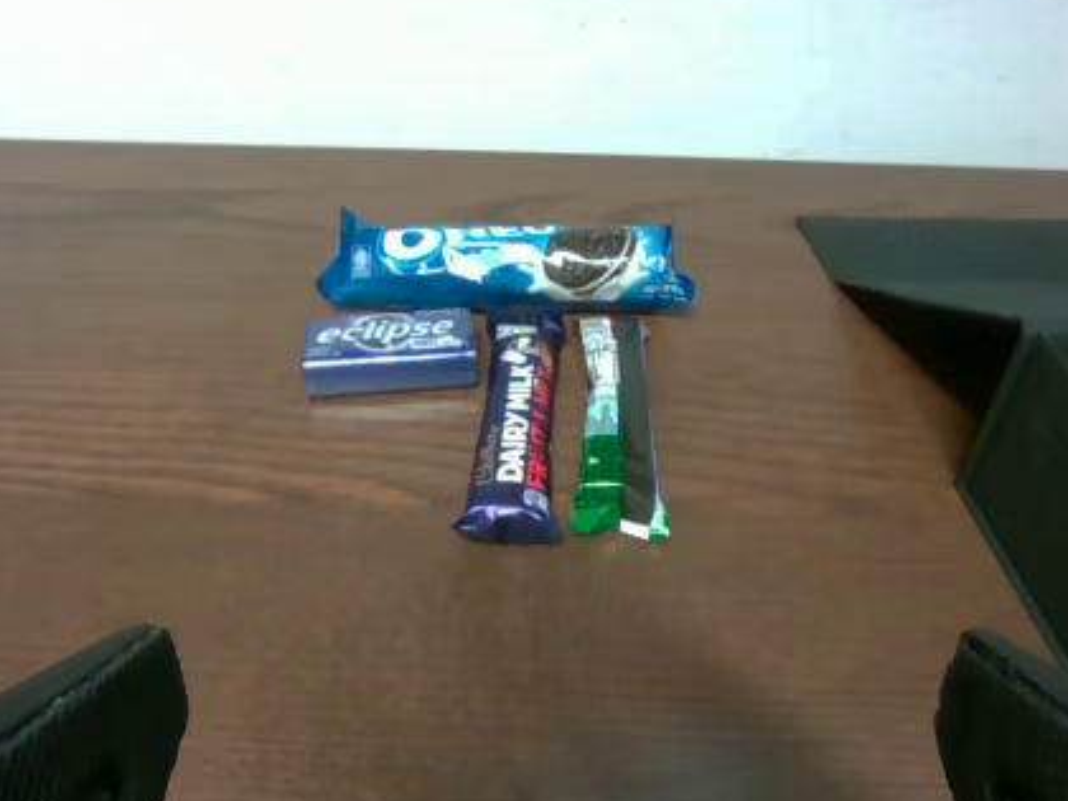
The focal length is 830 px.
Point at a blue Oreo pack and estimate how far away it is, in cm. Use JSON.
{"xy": [410, 265], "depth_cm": 41.1}
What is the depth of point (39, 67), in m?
0.60
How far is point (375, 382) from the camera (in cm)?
37.9
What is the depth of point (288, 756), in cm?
24.9
